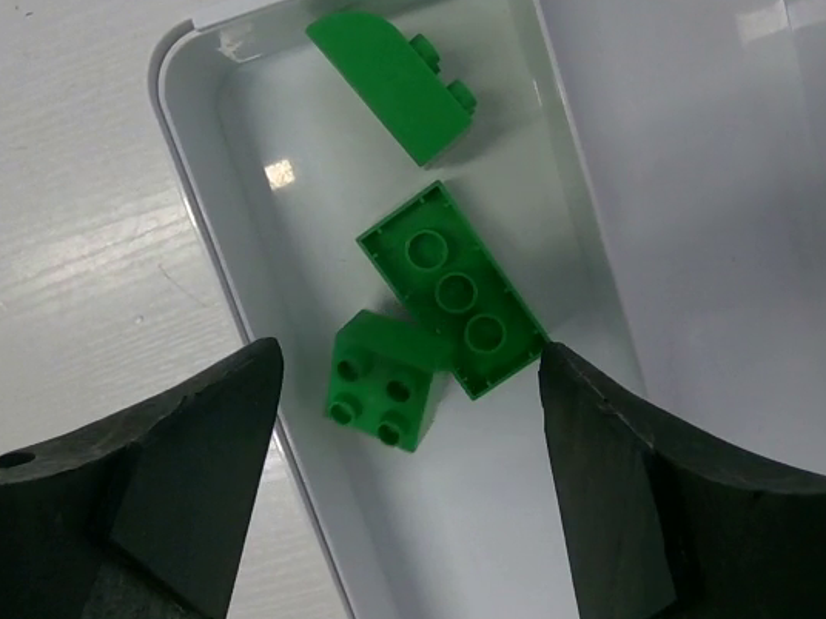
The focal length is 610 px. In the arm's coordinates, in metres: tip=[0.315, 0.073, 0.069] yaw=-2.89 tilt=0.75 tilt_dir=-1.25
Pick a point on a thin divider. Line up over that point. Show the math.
Thin divider: pixel (572, 163)
Where the gripper would land: (422, 324)
Gap right in the picture ≈ 0.043 m
Gap up in the picture ≈ 0.049 m
Picture right, in the arm's axes = (cos(yaw), sin(yaw)) = (cos(-2.89), sin(-2.89)) = (-0.969, -0.249)
Picture up, in the arm's axes = (-sin(yaw), cos(yaw)) = (0.249, -0.969)
Move = gap right × picture right + gap up × picture up = 0.043 × (-0.969, -0.249) + 0.049 × (0.249, -0.969) = (-0.029, -0.058) m
Goal = tip + move = (0.315, 0.073) + (-0.029, -0.058) = (0.286, 0.015) m
Length of the move = √((-0.029)² + (-0.058)²) = 0.065 m
Lined up before the move (within 0.02 m)? 0.065 ≥ 0.02, so no
